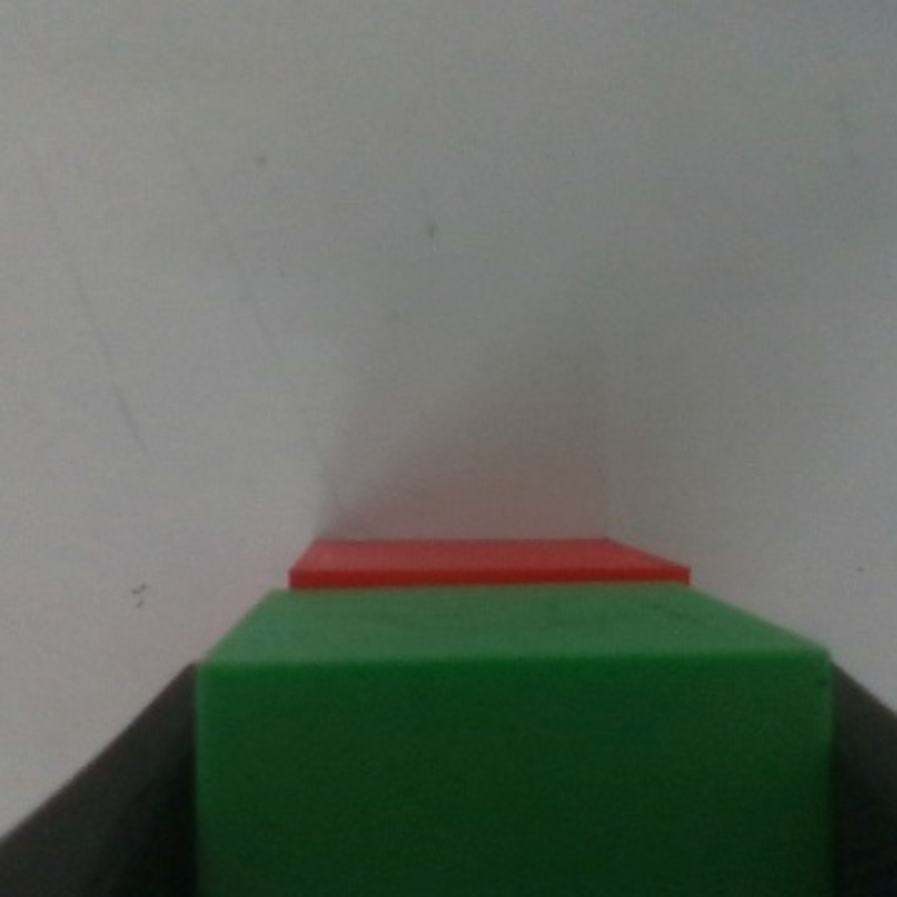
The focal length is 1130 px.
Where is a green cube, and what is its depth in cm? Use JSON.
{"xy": [474, 742], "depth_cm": 8.6}
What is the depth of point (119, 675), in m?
0.181
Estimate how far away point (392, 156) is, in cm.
18.3
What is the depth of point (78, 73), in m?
0.180
